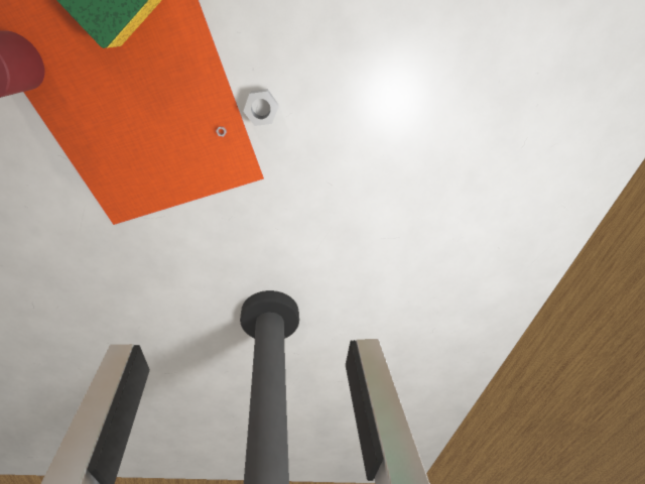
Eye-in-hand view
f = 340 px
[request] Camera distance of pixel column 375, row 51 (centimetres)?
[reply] 34.9
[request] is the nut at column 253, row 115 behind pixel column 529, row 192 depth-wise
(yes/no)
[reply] No
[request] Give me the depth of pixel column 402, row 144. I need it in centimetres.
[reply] 40.5
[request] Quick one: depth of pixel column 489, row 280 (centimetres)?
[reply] 53.5
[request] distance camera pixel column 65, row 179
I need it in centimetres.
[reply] 37.3
